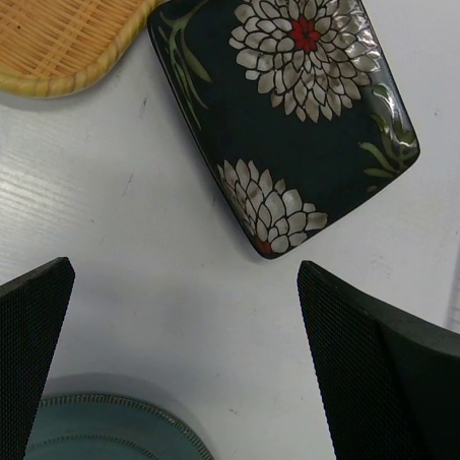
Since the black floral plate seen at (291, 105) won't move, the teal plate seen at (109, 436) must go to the right in the image to meet it.
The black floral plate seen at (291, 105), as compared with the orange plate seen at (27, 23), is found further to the right in the image.
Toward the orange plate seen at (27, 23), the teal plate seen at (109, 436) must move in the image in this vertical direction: up.
